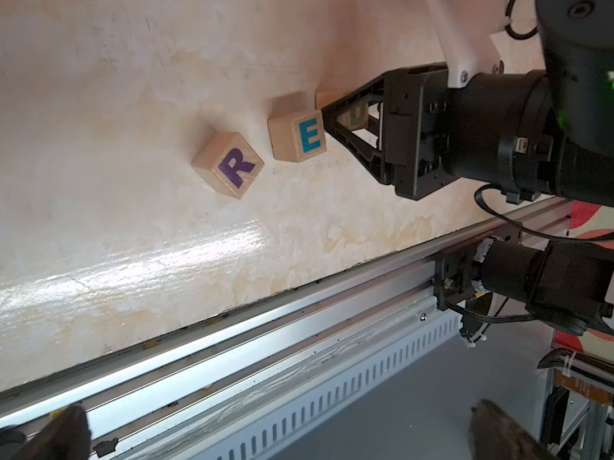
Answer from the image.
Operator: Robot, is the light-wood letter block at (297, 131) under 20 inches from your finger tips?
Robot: Yep
